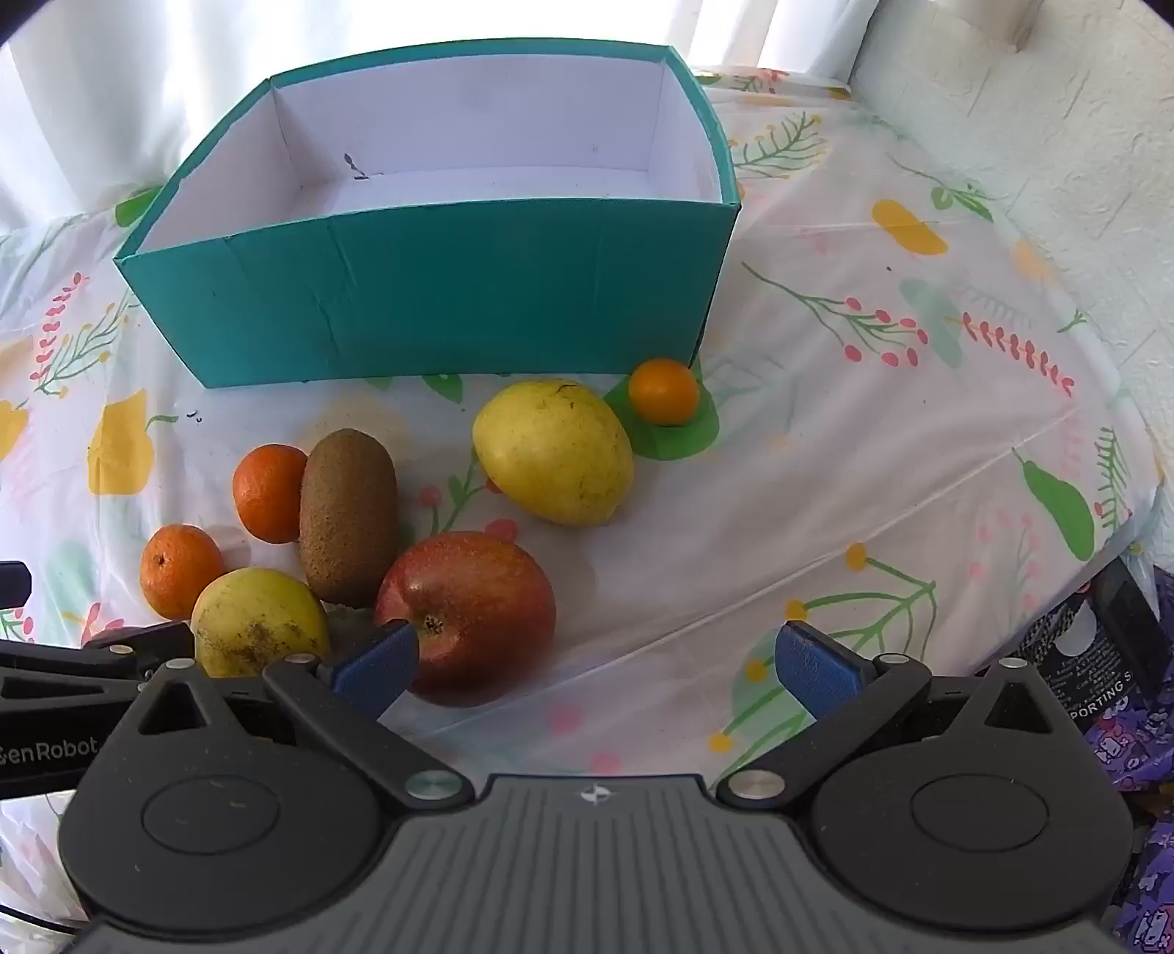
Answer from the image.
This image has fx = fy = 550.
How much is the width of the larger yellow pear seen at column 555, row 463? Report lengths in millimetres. 66 mm
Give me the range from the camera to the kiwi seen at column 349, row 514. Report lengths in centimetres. 19.6 cm
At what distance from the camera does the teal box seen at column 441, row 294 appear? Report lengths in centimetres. 21.5 cm
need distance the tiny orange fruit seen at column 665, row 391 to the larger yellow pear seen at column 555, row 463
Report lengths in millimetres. 75 mm
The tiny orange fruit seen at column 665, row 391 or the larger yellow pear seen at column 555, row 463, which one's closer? the larger yellow pear
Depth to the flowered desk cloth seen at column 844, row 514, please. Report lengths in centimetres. 25.2 cm
